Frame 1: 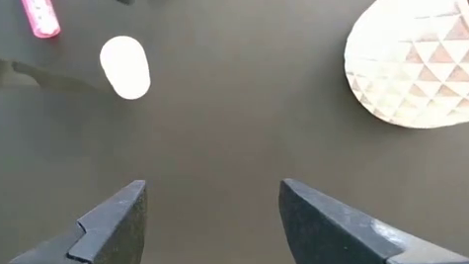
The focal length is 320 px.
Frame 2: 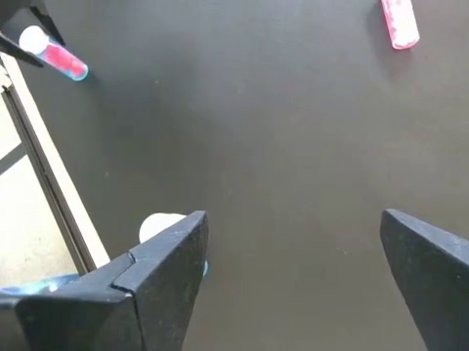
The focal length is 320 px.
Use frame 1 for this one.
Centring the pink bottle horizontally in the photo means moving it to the right.
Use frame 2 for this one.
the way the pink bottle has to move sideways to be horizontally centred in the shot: left.
